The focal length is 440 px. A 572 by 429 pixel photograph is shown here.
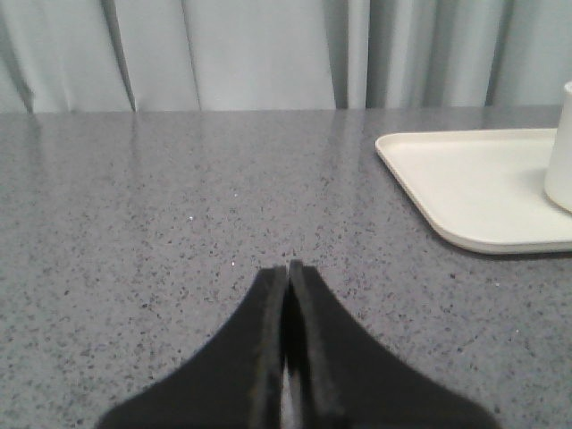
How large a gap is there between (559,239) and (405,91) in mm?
374

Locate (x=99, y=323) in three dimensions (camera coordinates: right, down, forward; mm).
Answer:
(-95, 66, 225)

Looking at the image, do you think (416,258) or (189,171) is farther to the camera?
(189,171)

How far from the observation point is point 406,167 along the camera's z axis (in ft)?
1.339

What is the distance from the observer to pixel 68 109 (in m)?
0.584

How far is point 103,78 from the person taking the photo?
0.566m

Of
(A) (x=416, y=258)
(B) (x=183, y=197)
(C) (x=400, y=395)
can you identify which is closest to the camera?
(C) (x=400, y=395)

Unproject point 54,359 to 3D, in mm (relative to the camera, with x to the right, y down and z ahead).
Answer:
(-107, 76, 204)

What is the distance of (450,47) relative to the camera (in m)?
0.588

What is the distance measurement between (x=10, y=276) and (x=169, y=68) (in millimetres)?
371

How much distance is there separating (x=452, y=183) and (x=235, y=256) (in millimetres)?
204

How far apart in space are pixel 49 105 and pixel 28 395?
488 millimetres

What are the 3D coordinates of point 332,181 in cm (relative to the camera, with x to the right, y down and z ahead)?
(4.1, -1.1, 38.4)

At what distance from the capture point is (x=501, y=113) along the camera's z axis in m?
0.576

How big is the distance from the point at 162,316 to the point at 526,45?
0.587 m

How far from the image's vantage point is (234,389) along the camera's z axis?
6.3cm

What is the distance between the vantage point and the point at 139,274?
10.36 inches

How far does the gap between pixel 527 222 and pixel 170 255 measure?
0.816 ft

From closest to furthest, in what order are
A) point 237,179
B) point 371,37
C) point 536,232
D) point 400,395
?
point 400,395 < point 536,232 < point 237,179 < point 371,37

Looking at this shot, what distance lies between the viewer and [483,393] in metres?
0.186

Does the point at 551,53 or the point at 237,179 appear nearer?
the point at 237,179

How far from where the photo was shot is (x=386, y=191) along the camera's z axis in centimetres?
36.4

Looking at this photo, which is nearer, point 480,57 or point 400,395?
point 400,395
